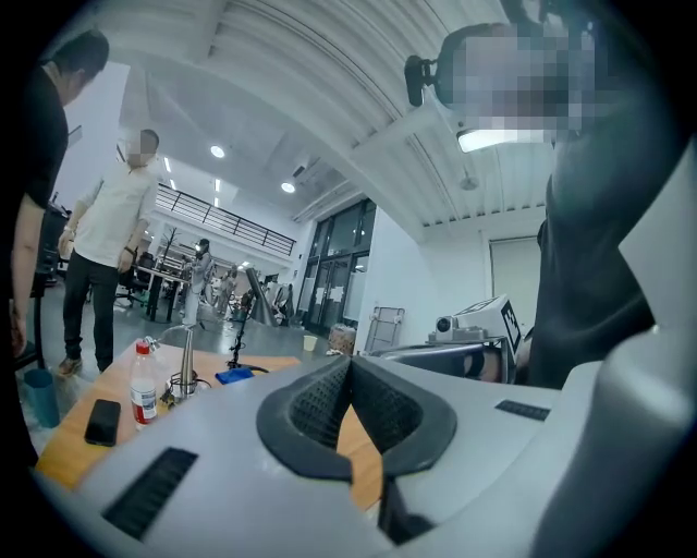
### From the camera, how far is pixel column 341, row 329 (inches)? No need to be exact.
133 inches

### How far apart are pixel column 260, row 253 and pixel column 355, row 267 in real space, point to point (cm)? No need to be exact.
310 centimetres

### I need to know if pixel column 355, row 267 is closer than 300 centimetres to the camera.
nope

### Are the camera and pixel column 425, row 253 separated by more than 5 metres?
nope

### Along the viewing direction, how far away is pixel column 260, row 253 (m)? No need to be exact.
4.83 metres

